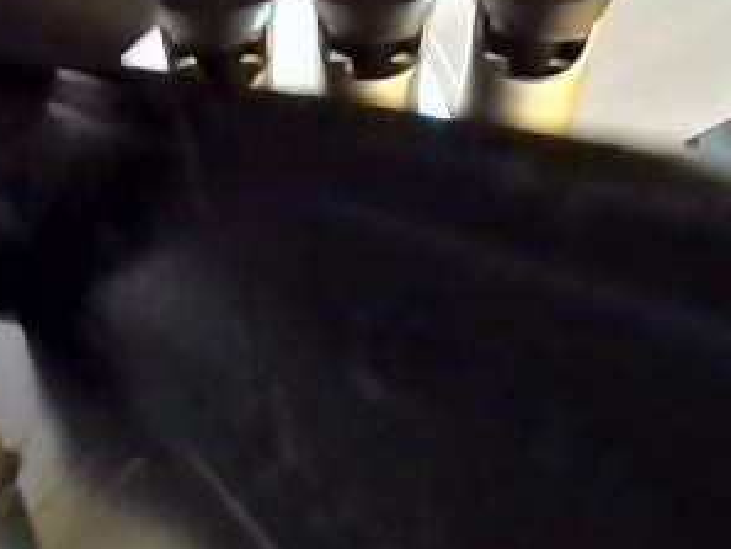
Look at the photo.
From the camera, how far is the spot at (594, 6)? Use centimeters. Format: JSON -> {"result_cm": 7.2}
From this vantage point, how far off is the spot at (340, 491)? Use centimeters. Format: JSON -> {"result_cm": 6.9}
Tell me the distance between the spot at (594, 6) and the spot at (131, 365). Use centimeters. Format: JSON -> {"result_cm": 6.1}
